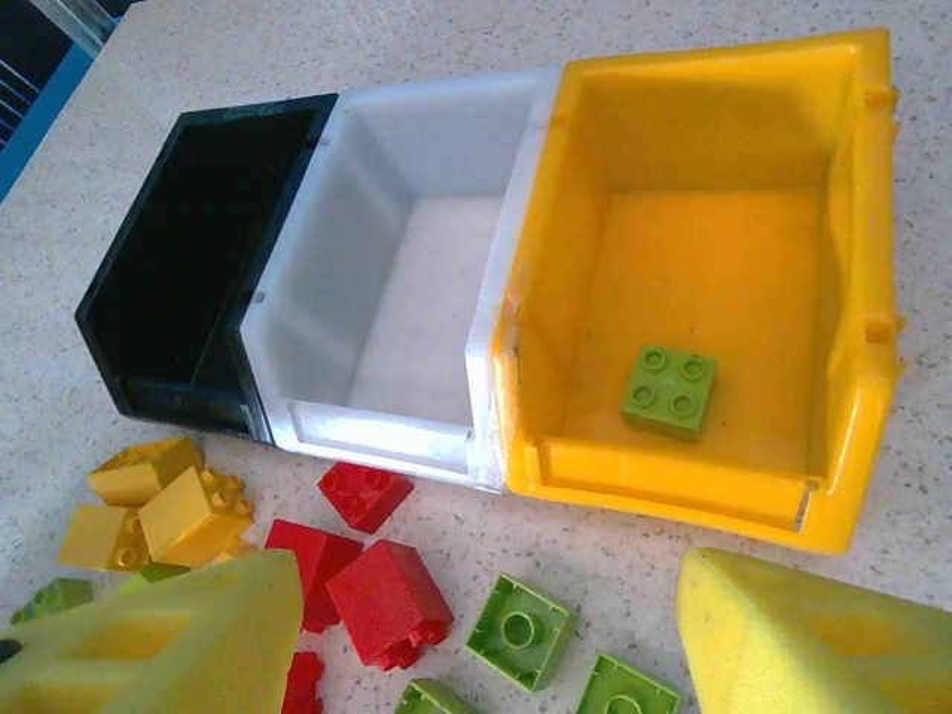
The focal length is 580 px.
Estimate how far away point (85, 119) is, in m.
0.574
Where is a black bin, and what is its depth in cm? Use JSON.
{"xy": [194, 253], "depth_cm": 35.9}
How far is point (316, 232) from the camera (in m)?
0.283
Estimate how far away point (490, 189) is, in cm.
33.4
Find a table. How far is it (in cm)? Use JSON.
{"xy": [372, 45], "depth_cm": 44.9}
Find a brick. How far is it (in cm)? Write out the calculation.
Position in the image: (668, 390)
Edges: (657, 430), (678, 350)
Apparent size = √((678 − 657)² + (430 − 350)²) = 83 px
Real size ≈ 3.4 cm
Depth = focal length × real size / apparent size = 580 × 3.4 / 83 = 23.8 cm
